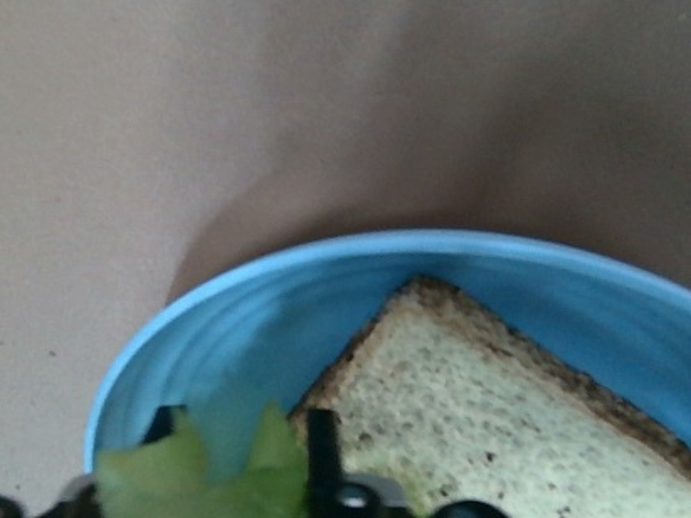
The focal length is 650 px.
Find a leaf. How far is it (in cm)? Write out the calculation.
Position in the image: (212, 510)
Edge pixels: (102, 513), (305, 507)
Size in the image = √((305 − 102)² + (513 − 507)²) = 203 px
Actual size ≈ 3.6 cm
Distance = focal length × actual size / size in the image = 650 × 3.6 / 203 = 11.5 cm
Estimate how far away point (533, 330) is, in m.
0.150
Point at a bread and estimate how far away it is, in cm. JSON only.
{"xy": [505, 446], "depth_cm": 15.7}
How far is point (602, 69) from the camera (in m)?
0.129
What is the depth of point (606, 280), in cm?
13.5
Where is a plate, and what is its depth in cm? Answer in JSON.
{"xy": [254, 291], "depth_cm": 16.2}
